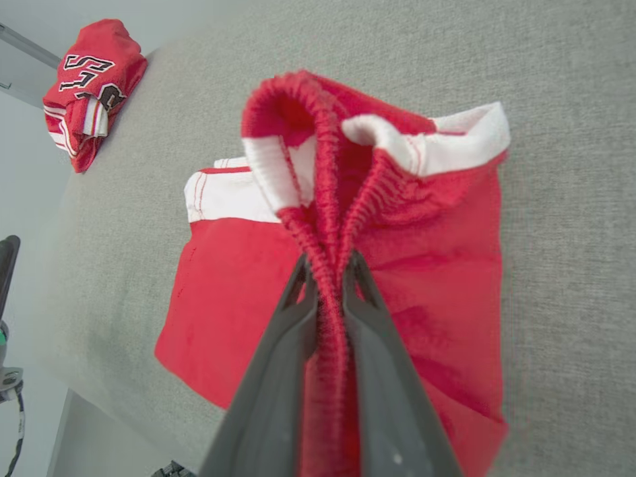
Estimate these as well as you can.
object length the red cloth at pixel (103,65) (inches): 8.1
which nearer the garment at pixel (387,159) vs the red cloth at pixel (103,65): garment
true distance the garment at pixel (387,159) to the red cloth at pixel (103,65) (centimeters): 50.9
